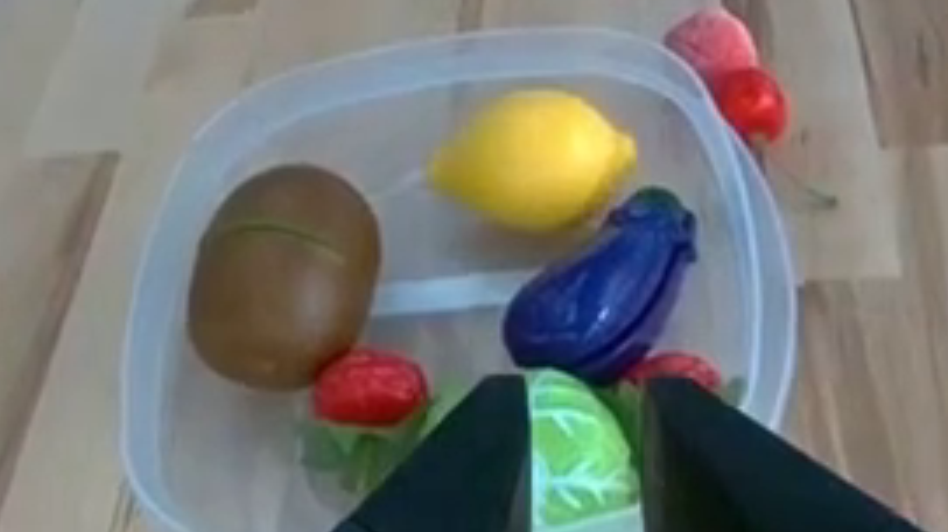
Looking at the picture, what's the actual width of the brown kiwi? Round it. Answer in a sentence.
Side to side, the width of the brown kiwi is about 5 centimeters.

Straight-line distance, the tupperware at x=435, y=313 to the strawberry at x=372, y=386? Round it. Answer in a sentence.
The distance from the tupperware at x=435, y=313 to the strawberry at x=372, y=386 is 5 centimeters.

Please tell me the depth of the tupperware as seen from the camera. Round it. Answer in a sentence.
The tupperware has a depth from the camera of 34 centimeters.

